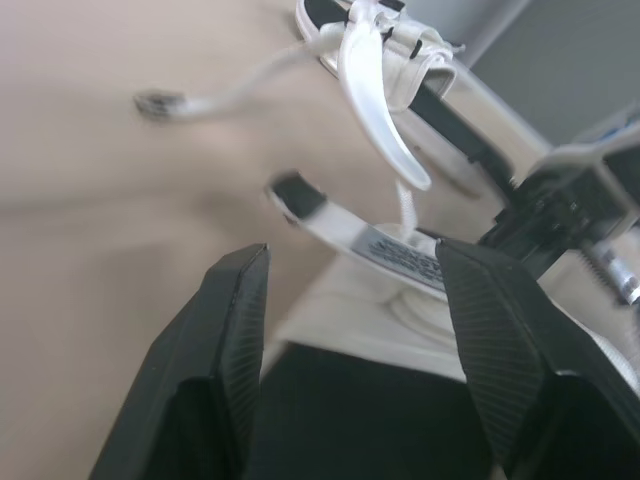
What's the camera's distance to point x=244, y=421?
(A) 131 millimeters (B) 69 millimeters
B
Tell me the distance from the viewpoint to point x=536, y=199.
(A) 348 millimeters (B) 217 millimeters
B
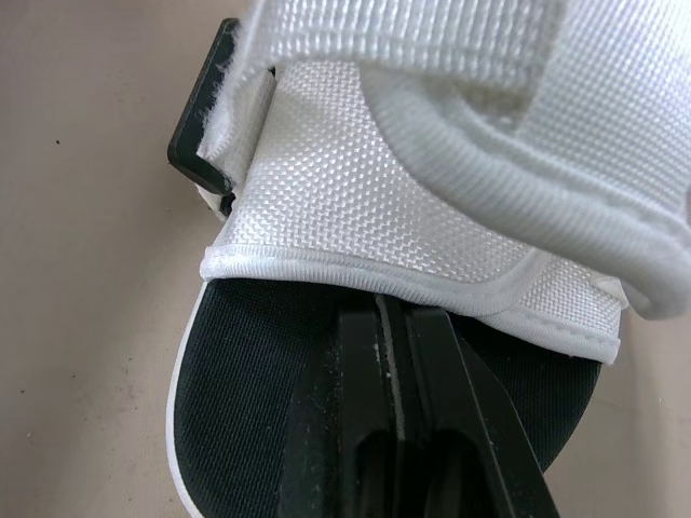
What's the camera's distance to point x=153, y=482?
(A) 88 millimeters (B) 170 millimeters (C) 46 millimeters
A
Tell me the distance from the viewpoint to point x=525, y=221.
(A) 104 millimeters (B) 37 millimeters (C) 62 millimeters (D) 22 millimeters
C
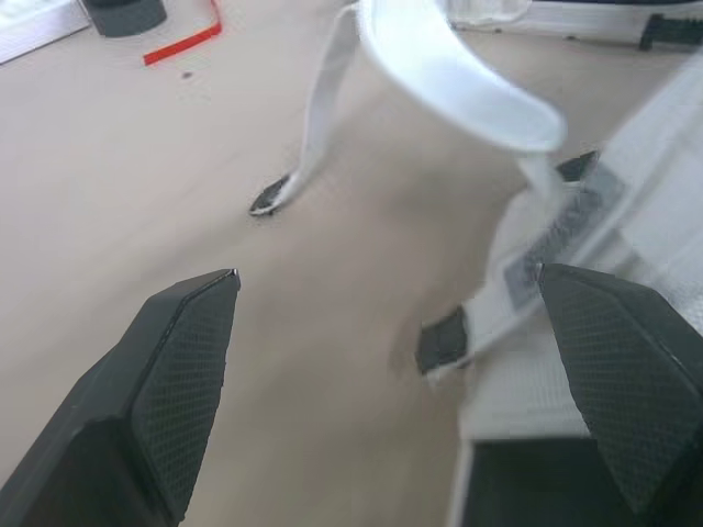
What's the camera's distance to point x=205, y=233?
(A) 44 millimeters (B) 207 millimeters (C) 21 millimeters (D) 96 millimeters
B
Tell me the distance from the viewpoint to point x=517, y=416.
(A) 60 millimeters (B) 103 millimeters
B
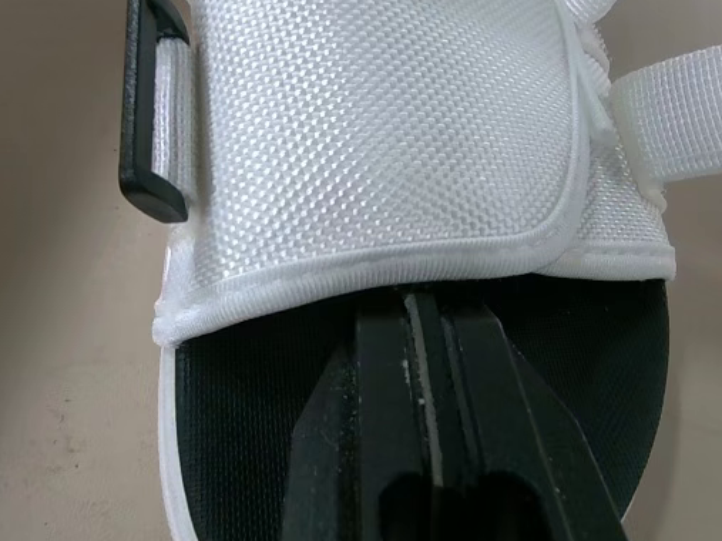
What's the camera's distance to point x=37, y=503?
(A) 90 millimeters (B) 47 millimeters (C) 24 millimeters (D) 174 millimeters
A
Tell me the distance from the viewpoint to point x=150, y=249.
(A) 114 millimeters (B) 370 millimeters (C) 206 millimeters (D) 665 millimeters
A
